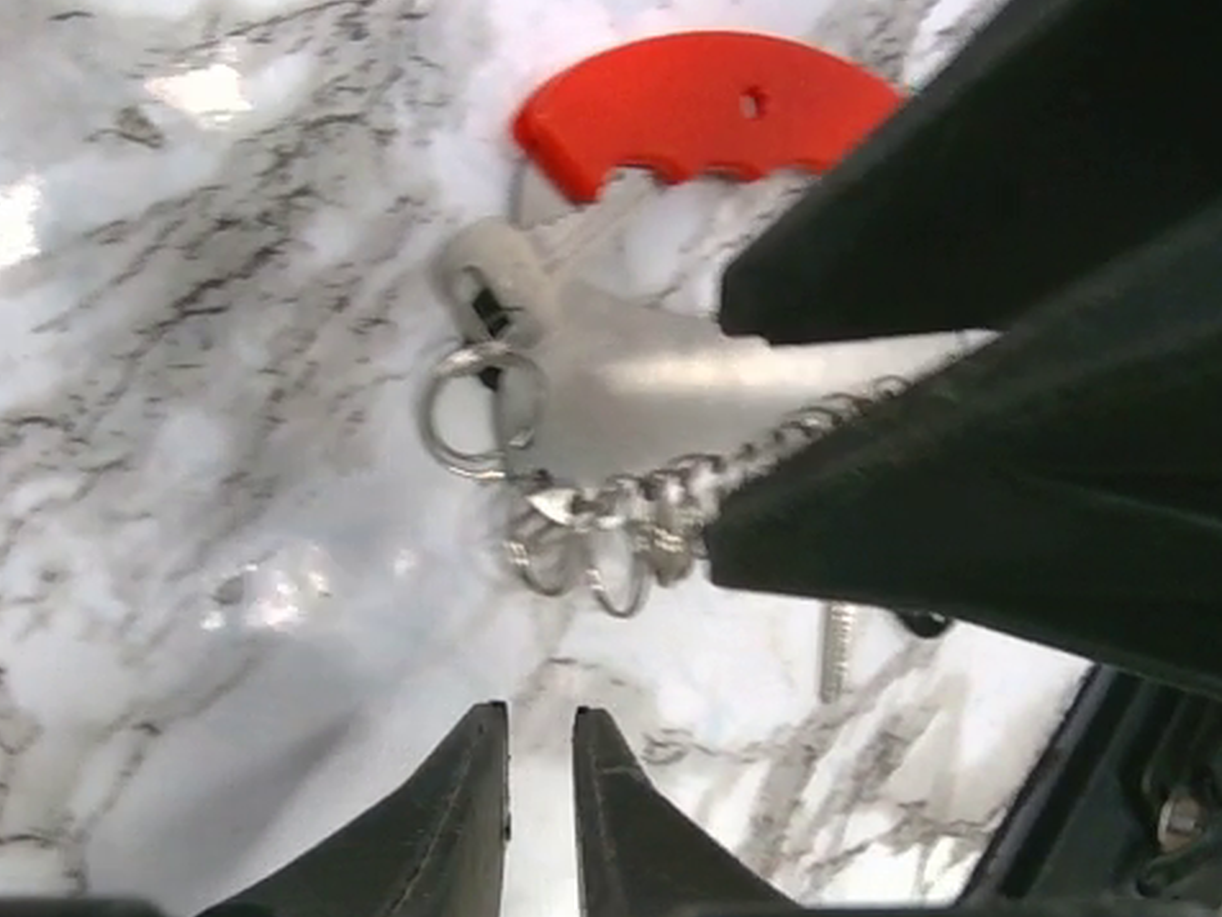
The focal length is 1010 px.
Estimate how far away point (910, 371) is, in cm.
26.2
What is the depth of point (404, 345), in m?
0.176
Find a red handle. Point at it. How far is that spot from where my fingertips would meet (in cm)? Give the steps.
Where the fingertips would meet: at (538, 730), depth ≈ 14.9 cm
Red handle: at (714, 101), depth ≈ 20.6 cm
Ahead = object depth − fingertip depth = 20.6 − 14.9 = 5.7 cm
Right of the fingertips ≈ 3.4 cm
Down from the fingertips ≈ -12.2 cm
Straight-line distance = √(ahead² + right² + down²) = √(5.7² + 3.4² + (-12.2)²) = 13.9 cm
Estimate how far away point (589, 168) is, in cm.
18.9
